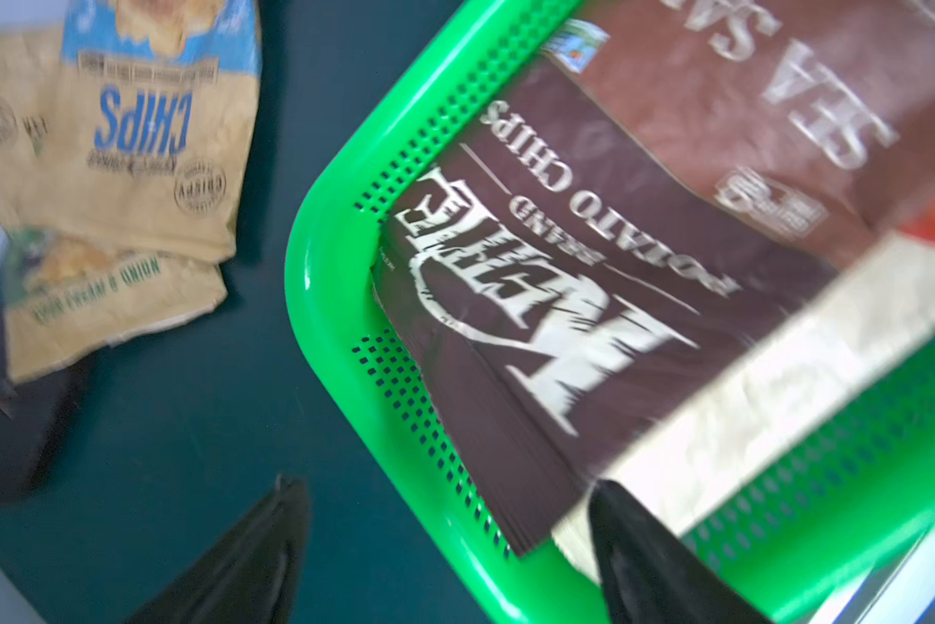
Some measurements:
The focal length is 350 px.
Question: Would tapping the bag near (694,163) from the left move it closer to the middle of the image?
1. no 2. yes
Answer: 1

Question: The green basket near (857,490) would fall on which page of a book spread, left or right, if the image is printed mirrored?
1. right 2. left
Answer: 2

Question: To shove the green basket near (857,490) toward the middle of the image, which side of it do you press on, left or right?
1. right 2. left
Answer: 1

